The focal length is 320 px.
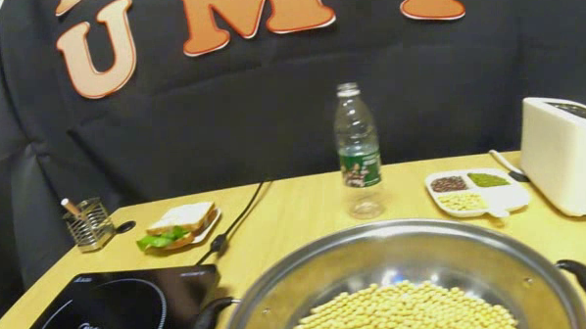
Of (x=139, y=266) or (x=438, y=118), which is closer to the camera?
(x=139, y=266)

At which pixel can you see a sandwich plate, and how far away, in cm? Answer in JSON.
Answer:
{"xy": [177, 225], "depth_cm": 48.2}

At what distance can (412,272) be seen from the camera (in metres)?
0.28

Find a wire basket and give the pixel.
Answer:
(88,224)

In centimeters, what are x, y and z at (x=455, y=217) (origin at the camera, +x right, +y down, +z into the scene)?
(23.8, 8.0, 41.0)

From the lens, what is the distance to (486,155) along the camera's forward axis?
605 millimetres

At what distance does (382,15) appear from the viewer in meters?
0.61

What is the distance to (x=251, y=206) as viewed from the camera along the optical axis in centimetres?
61.7

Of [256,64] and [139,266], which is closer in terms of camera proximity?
[139,266]

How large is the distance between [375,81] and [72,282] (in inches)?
28.63

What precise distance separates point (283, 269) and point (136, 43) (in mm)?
746

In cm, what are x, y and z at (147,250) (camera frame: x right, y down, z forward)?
(-26.5, 16.5, 50.2)

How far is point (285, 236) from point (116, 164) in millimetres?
628

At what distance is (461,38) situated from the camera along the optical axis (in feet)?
1.96

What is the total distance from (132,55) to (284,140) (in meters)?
0.47

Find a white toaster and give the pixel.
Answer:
(575, 153)

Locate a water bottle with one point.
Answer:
(358, 148)

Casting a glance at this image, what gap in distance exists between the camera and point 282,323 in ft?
0.78

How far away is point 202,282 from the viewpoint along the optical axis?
1.022 ft

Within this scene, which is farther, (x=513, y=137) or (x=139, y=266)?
(x=513, y=137)

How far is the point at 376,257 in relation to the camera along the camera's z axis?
0.947ft
